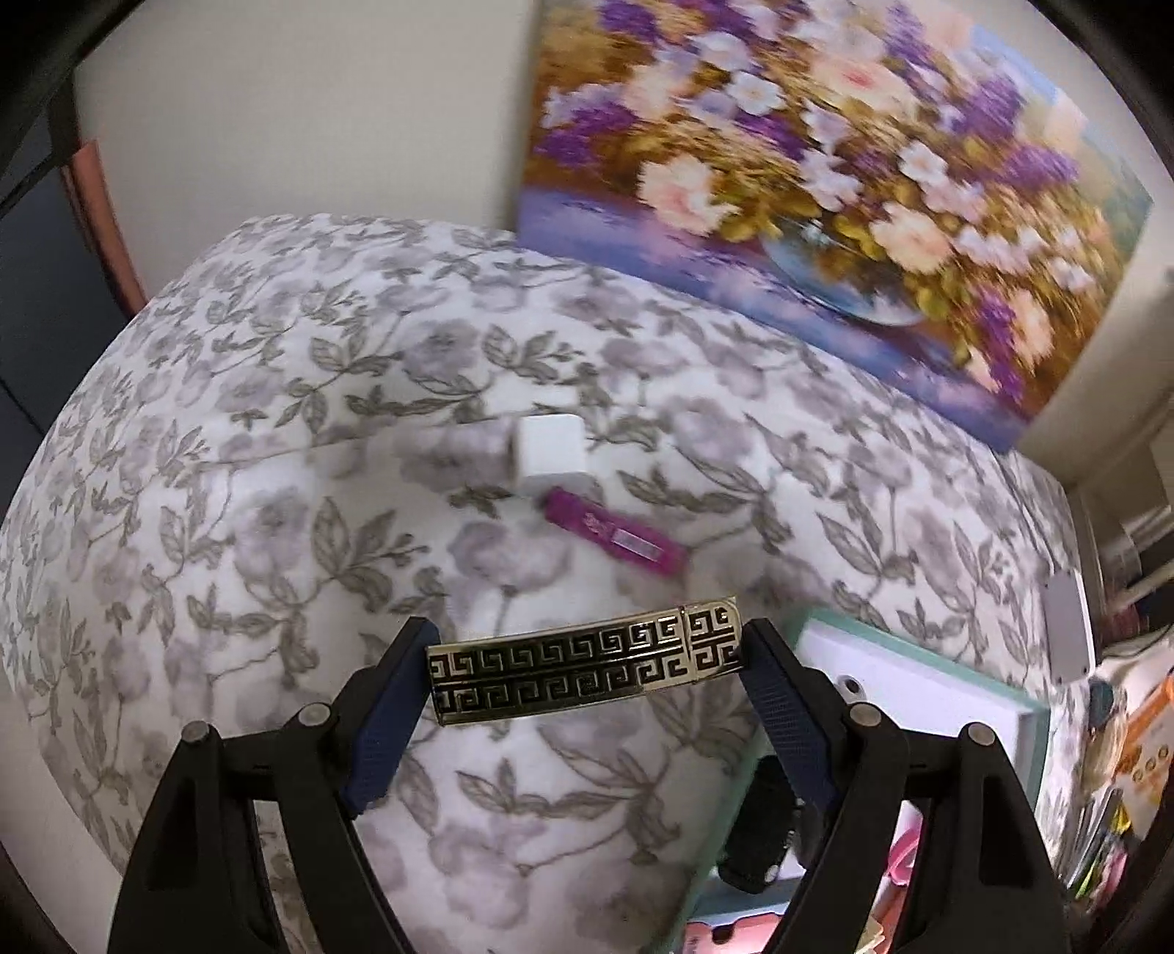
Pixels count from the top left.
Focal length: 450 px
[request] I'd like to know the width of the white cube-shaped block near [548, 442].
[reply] 41 millimeters
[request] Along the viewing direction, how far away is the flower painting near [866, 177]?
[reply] 238 millimeters
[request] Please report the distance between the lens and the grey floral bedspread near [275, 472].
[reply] 249 millimeters
